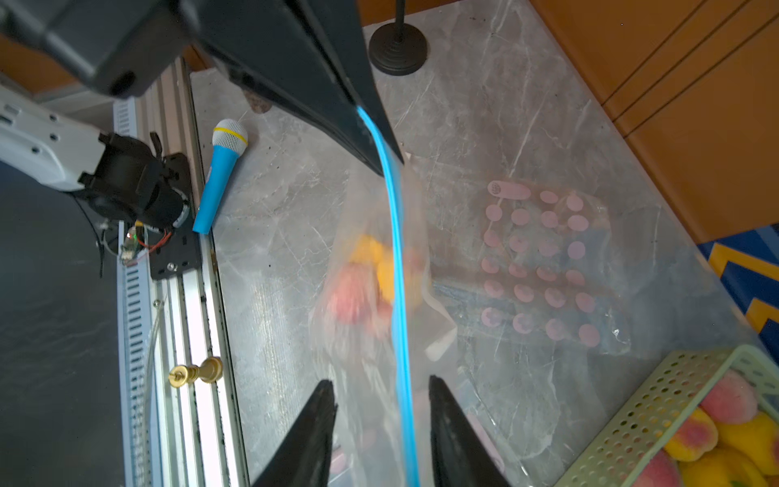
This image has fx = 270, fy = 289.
Q: Compute the left/right, up/down and forward/back components of the move to the pale green basket at (612, 462), in the hand frame.
A: 25.4 centimeters to the right; 25.2 centimeters down; 10.5 centimeters forward
